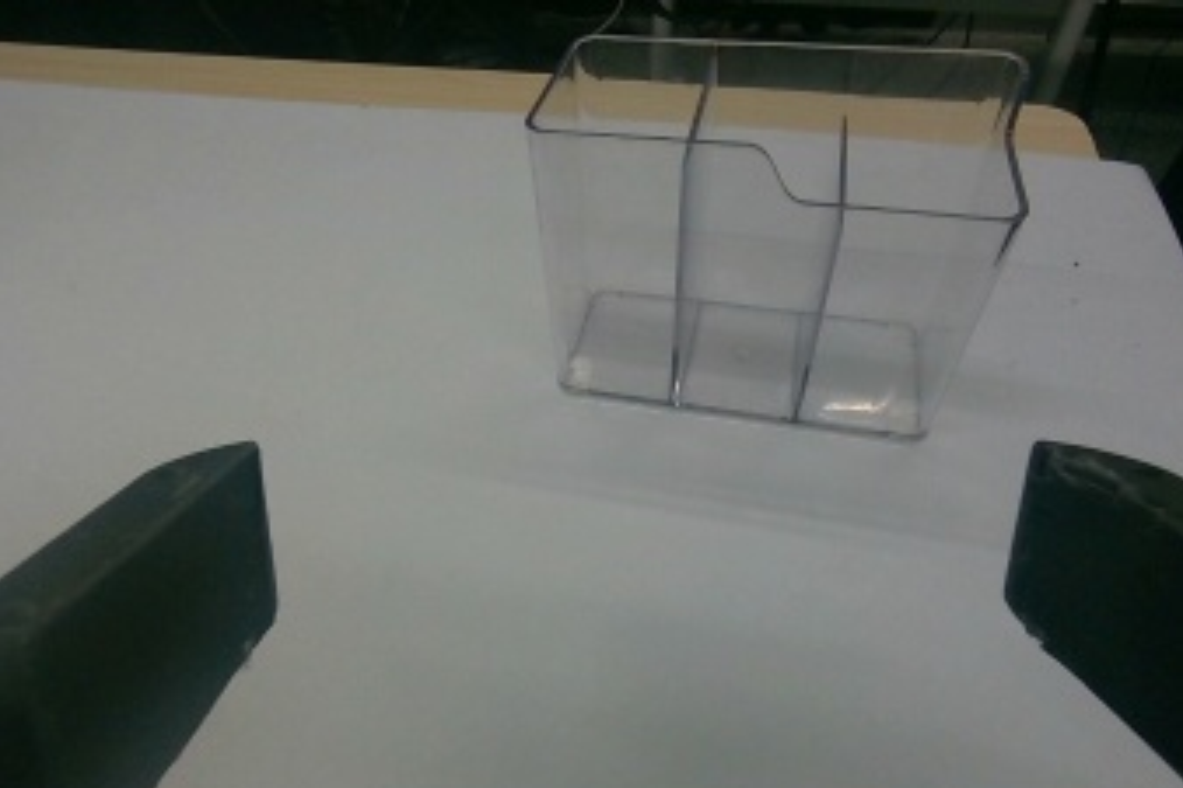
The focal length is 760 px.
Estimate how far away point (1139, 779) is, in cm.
17.8
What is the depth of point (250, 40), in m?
1.539
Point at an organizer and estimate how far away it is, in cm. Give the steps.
Position in the image: (778, 225)
Edges: (540, 227), (1005, 245)
Apparent size = √((1005 − 540)² + (245 − 227)²) = 465 px
Actual size ≈ 12.2 cm
Depth = focal length × actual size / apparent size = 760 × 12.2 / 465 = 19.9 cm
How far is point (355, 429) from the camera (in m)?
0.271
